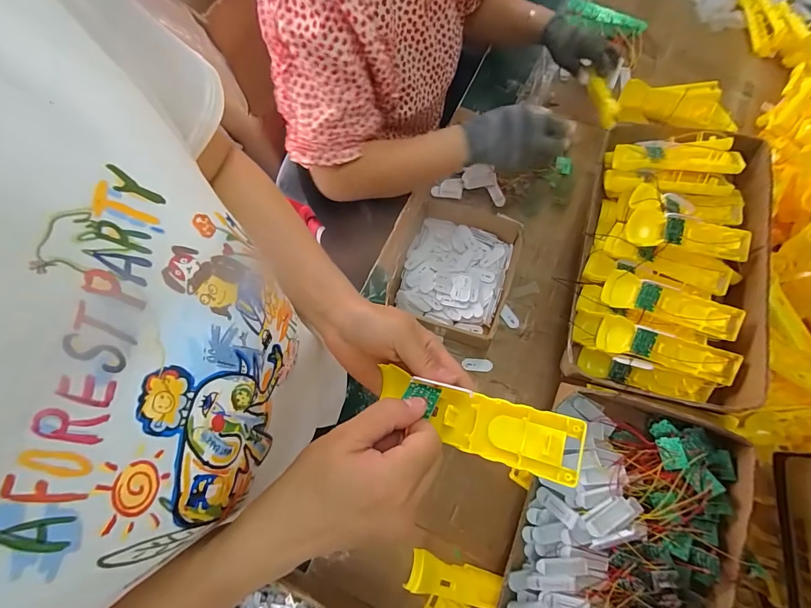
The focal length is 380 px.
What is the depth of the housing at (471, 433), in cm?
28.0
